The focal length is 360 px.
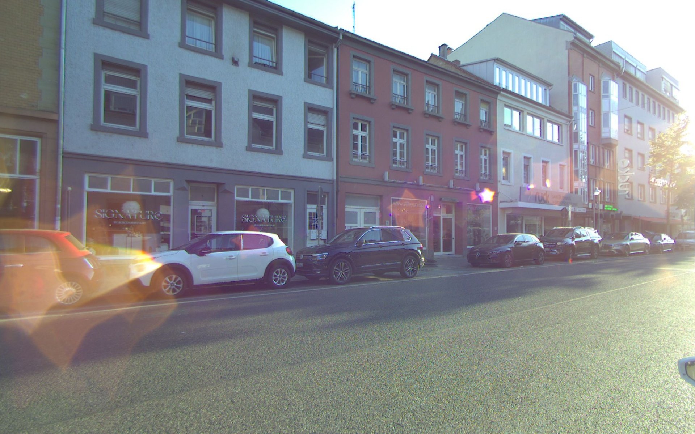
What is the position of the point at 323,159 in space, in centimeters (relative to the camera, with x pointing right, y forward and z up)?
(-114, 1519, 245)

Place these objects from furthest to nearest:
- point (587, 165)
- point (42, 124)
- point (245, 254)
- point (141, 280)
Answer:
point (587, 165)
point (42, 124)
point (245, 254)
point (141, 280)

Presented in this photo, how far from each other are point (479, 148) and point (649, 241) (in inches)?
603

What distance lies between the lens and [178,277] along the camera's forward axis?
7.87 meters

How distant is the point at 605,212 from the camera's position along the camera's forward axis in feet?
94.3

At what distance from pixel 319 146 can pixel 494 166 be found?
472 inches

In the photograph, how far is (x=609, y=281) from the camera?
976cm

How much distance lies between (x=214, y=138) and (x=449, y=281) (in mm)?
9141

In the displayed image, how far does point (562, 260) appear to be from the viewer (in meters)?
17.0

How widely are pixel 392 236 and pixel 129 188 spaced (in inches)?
331

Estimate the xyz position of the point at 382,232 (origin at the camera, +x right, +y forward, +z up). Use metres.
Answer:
(1.01, 11.22, -0.39)

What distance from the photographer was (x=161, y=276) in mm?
7722

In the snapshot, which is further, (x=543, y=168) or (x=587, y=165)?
(x=587, y=165)

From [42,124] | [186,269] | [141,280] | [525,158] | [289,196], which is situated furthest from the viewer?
[525,158]

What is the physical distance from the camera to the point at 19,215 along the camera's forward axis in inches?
718

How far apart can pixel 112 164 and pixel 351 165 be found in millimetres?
8963

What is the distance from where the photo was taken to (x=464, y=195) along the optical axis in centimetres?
2057

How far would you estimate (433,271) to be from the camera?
493 inches

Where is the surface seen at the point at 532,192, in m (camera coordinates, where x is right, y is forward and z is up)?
(11.50, 22.51, 1.65)

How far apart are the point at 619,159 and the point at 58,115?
130ft

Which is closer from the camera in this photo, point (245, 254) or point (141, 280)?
point (141, 280)

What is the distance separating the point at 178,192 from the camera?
11998 mm

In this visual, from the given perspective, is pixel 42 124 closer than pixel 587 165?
Yes
